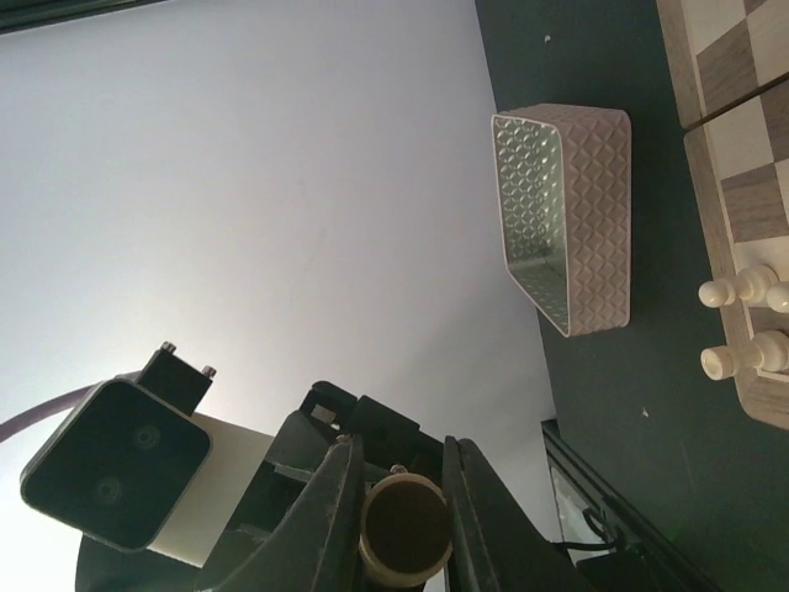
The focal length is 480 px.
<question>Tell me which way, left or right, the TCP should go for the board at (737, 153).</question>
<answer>Right, as far as I can tell.</answer>
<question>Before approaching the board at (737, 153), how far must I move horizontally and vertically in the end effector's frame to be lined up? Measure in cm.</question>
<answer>It's 14.4 centimetres right and 3.8 centimetres up in the gripper's frame.</answer>
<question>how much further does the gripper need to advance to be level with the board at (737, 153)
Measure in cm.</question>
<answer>It's 14.3 centimetres.</answer>
